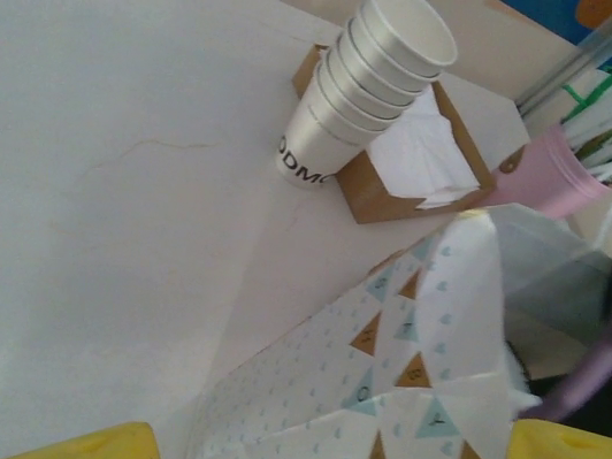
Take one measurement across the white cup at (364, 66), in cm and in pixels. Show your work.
True size ≈ 7.7 cm
Opposite edges: (336, 41), (406, 104)
Size in the image = √((406 − 336)² + (104 − 41)²) = 94 px
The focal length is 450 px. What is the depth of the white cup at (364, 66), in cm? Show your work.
Distance = focal length × true size / size in the image = 450 × 7.7 / 94 = 36.9 cm
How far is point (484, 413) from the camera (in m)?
0.108
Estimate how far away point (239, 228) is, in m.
0.418
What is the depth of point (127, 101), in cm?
41.1
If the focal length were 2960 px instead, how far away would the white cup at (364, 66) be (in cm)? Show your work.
Distance = focal length × true size / size in the image = 2960 × 7.7 / 94 = 242.5 cm
